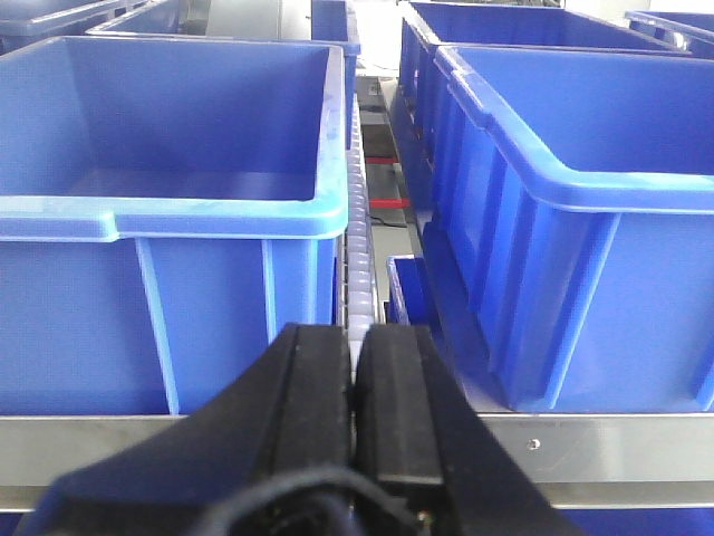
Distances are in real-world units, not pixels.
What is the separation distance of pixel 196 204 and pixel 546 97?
463mm

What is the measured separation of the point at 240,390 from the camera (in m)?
0.087

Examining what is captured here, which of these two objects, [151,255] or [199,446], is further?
[151,255]

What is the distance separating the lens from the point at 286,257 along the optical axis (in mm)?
291

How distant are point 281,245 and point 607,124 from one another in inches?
19.16

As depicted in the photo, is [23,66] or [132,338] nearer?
[132,338]

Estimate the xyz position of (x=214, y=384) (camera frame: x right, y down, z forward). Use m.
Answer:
(-0.081, 0.088, 0.345)

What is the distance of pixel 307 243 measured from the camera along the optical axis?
28.6cm

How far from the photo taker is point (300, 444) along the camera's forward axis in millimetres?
77

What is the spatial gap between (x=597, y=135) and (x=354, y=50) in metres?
0.293

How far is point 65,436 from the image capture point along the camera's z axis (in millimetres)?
358

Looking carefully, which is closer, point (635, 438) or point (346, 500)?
point (346, 500)

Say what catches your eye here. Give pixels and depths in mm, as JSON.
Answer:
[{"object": "roller strip", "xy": [357, 247], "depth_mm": 578}, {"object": "blue crate", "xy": [169, 223], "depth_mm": 267}]

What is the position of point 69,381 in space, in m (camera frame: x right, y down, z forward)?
(-0.168, 0.084, 0.339)

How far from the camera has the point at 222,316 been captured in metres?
0.313

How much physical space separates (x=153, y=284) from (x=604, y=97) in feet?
1.725

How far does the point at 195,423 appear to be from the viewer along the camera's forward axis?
0.076 m

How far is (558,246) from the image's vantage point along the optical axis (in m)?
0.295
